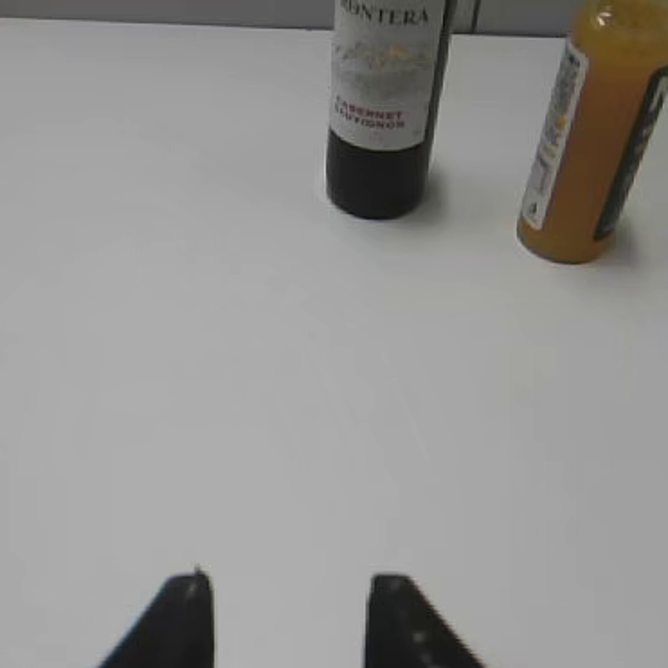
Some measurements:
how far is the juice bottle at 596,126 off the gripper line vertically in the hand cam Answer: 2 in up
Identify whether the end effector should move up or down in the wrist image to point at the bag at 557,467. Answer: The camera can't see the bag from here.
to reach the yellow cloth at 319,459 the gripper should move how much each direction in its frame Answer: There isn't a yellow cloth in this view.
